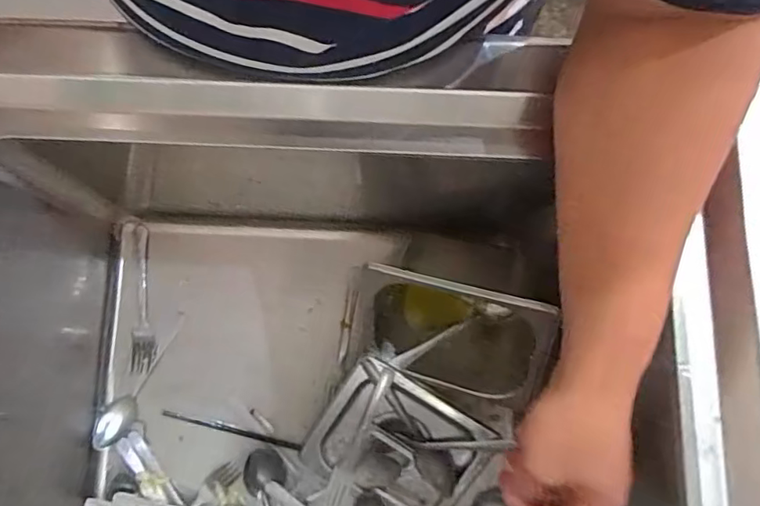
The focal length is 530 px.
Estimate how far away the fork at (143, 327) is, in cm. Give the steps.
Endpoints: (145, 225), (143, 374)
True size ≈ 18.2 cm
Apparent size = √((145 − 143)² + (374 − 225)²) = 149 px
Depth = focal length × true size / apparent size = 530 × 18.2 / 149 = 64.7 cm
